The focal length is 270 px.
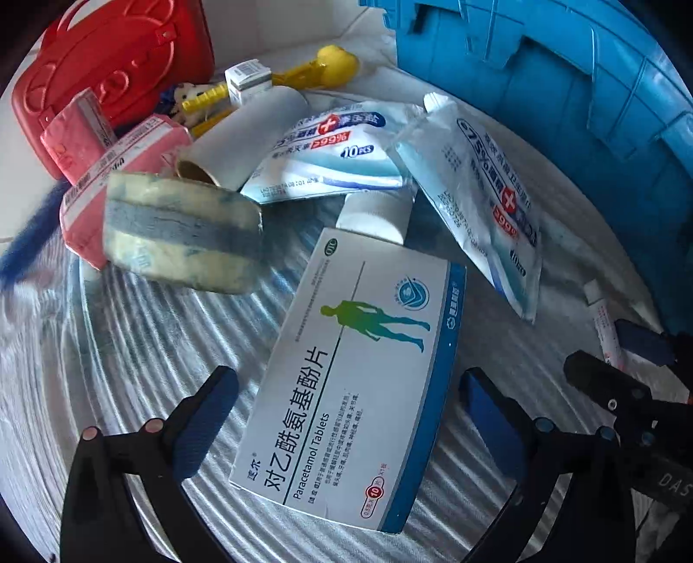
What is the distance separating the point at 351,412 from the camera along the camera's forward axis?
0.298ft

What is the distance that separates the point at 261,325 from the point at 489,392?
0.103 meters

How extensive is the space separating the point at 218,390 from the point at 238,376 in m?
0.023

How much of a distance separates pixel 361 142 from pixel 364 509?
0.487 ft

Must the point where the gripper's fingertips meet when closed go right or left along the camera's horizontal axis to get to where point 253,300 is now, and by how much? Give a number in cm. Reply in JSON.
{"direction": "left", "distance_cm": 4.6}

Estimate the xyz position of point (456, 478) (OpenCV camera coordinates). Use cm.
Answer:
(4.9, 8.3, 9.0)

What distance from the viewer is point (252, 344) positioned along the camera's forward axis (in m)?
0.118

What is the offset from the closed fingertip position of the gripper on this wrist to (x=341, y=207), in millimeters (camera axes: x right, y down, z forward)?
(-3, -85, 23)

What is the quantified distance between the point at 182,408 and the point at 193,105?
22.9cm

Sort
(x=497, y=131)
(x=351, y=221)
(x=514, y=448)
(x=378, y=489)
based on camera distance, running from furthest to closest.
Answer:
(x=497, y=131)
(x=351, y=221)
(x=378, y=489)
(x=514, y=448)

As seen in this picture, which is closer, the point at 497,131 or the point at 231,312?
the point at 231,312

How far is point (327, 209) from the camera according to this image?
15.1cm

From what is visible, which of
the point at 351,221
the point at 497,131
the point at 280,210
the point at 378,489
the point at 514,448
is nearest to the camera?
the point at 514,448

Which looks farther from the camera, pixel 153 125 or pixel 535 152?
pixel 535 152

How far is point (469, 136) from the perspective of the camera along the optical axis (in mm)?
96

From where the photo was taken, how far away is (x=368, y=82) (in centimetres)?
22.7

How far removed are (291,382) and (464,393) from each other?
0.073 meters

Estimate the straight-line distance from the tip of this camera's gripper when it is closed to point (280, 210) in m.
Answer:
0.095

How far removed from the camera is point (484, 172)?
10.3cm

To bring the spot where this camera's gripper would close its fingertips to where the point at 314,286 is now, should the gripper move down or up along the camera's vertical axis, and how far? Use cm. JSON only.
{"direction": "up", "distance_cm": 3.7}

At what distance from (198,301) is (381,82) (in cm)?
28.3

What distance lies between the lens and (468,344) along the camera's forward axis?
11.7cm

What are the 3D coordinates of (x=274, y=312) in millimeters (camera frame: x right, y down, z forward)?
(-34, 10, 125)

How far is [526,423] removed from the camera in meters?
0.061

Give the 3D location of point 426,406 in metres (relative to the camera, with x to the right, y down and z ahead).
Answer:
(0.031, 0.044, 0.092)

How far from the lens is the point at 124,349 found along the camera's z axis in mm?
113

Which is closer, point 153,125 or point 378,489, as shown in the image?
point 378,489
